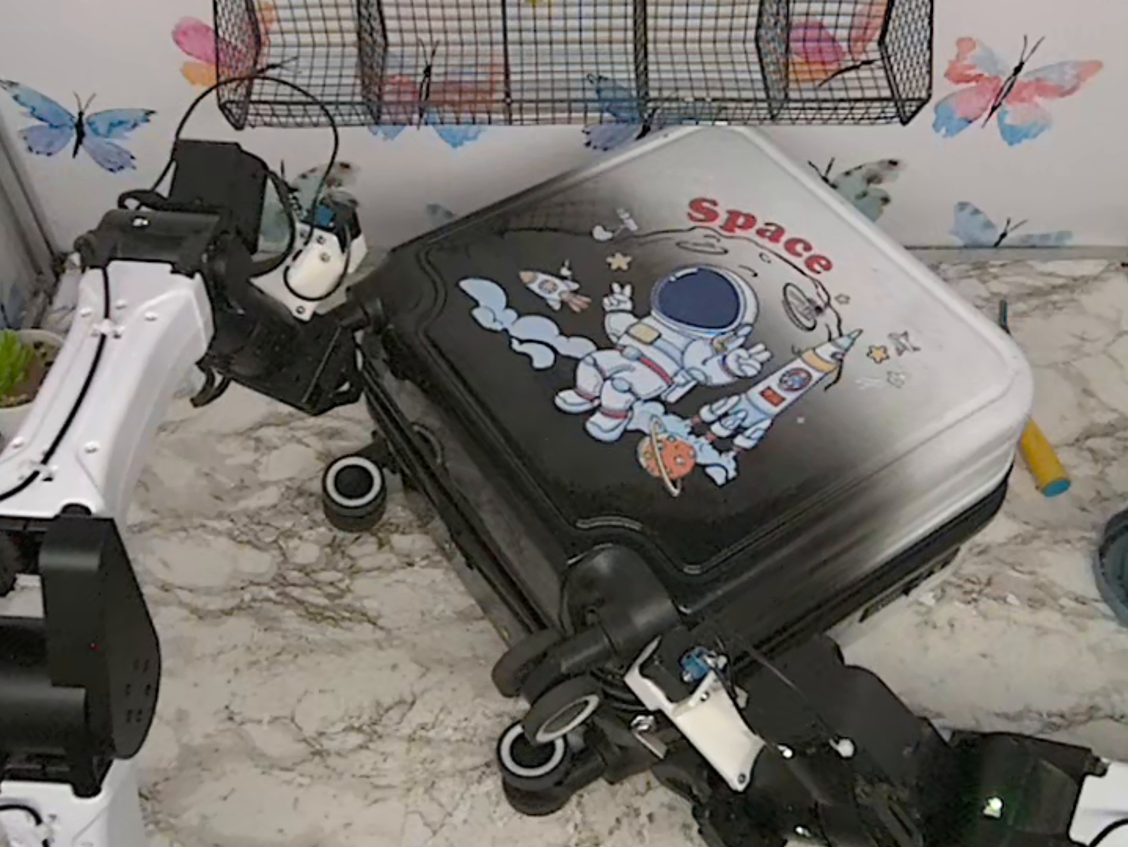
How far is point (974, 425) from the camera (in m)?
0.816
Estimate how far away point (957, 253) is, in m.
1.265
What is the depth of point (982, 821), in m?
0.568
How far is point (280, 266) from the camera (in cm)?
81.8
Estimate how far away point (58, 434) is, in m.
0.554
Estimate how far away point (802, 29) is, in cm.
102.1
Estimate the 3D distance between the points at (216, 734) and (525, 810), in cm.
24.6
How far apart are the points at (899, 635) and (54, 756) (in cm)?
66.9
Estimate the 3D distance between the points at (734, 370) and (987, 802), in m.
0.349
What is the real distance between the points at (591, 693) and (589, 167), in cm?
45.0
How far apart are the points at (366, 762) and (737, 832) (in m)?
0.330
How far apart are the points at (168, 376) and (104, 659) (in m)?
0.166
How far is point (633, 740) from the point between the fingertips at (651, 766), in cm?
2.2
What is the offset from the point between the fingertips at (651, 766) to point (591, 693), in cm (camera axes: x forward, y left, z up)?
-5.5, 4.1, 6.2
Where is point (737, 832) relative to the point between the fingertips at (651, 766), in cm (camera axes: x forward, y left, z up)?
-9.7, -4.1, -0.5
